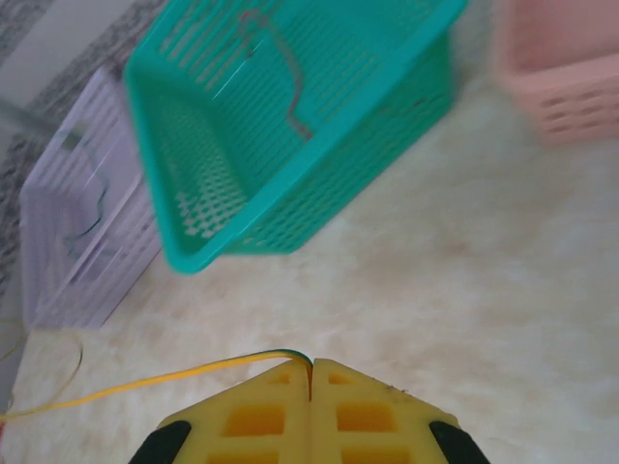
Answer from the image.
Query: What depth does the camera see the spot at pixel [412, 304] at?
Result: About 26.4 cm.
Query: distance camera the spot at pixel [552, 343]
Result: About 21.0 cm.
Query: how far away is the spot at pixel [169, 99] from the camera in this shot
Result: About 44.8 cm.
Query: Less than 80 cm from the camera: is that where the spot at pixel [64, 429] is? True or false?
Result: True.
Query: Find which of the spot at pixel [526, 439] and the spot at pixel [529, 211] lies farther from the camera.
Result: The spot at pixel [529, 211].
